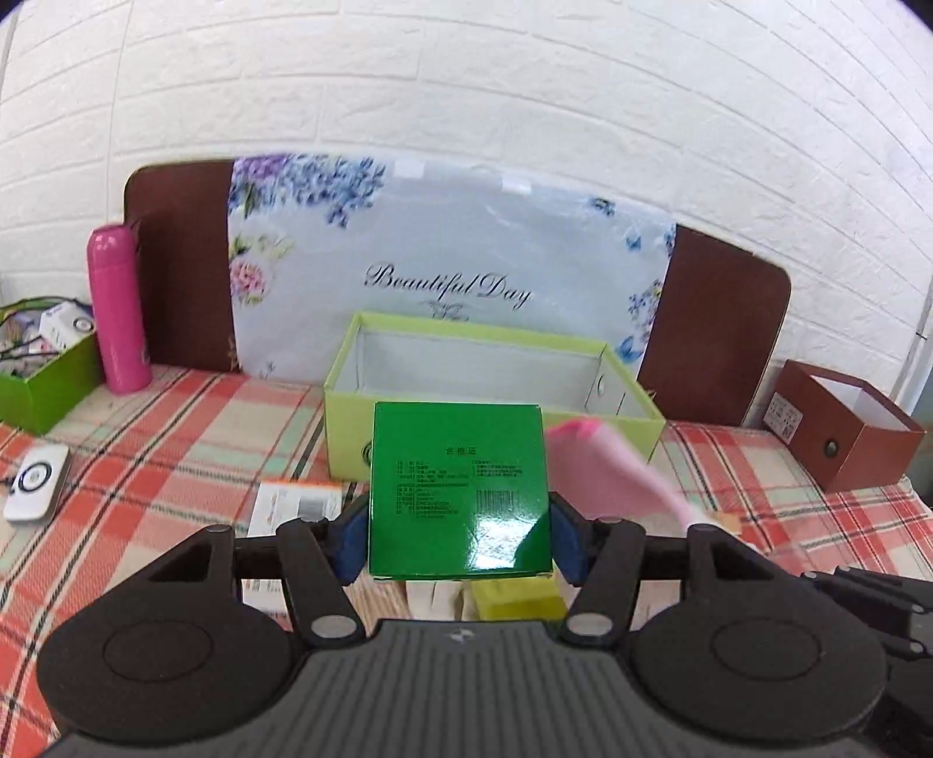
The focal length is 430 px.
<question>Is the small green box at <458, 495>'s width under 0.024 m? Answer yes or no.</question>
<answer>no</answer>
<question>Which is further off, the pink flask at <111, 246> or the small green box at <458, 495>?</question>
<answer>The pink flask, it's more distant.</answer>
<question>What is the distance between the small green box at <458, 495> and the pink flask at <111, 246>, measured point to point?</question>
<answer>About 46.7 cm apart.</answer>
